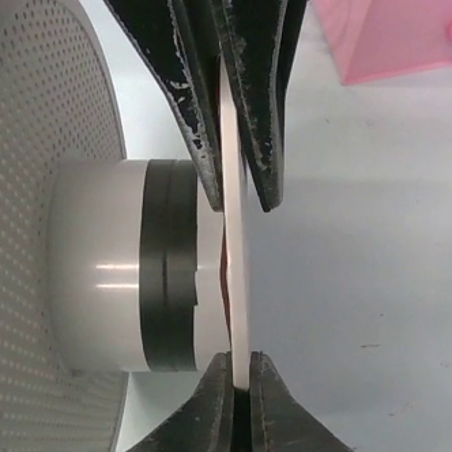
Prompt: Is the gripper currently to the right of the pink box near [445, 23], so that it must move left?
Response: no

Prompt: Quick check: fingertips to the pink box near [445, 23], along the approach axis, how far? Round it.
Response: In the gripper's forward direction, the gap from the tips to the pink box near [445, 23] measures 26 cm.

